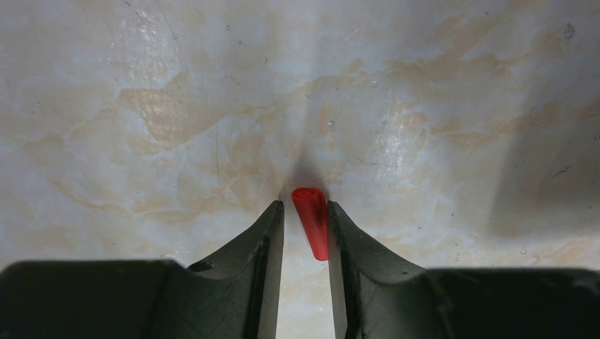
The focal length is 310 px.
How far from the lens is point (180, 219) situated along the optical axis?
0.507ft

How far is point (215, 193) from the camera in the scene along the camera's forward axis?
14.9 cm

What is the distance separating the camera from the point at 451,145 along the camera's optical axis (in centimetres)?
14.3

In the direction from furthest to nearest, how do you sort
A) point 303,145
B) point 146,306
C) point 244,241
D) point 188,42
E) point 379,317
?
point 303,145
point 188,42
point 244,241
point 379,317
point 146,306

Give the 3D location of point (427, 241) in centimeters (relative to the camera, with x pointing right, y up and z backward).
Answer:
(6.8, -4.0, -16.9)

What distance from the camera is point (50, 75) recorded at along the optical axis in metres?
0.12

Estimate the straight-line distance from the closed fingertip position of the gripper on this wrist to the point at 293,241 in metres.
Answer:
0.03

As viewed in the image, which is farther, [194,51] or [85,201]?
[85,201]

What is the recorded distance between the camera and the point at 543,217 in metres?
0.17

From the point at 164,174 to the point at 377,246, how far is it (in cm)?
10.4

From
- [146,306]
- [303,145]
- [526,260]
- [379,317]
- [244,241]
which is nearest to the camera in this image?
[146,306]

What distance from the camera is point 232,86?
0.13 m

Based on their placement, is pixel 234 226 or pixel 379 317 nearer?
pixel 379 317

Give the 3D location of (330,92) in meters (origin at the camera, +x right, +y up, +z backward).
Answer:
(0.011, 0.032, -0.129)

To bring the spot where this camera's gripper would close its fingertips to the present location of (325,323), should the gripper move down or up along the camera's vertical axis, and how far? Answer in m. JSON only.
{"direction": "down", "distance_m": 0.081}

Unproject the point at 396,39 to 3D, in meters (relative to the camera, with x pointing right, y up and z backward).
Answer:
(0.036, 0.052, -0.120)

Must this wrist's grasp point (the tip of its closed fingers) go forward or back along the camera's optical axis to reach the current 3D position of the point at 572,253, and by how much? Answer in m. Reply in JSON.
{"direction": "forward", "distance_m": 0.030}

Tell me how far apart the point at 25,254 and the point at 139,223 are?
66 millimetres

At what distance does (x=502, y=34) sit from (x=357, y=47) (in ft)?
0.19

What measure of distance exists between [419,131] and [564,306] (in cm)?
11.5

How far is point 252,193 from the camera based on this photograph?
150 millimetres

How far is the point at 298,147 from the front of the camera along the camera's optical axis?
140 mm

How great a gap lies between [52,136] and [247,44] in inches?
3.74

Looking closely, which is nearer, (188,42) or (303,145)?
(188,42)

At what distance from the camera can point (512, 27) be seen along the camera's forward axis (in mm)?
121

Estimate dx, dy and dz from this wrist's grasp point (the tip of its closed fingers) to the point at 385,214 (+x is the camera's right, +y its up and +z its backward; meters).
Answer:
(0.042, -0.004, -0.010)

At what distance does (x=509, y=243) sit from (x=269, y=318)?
152 mm
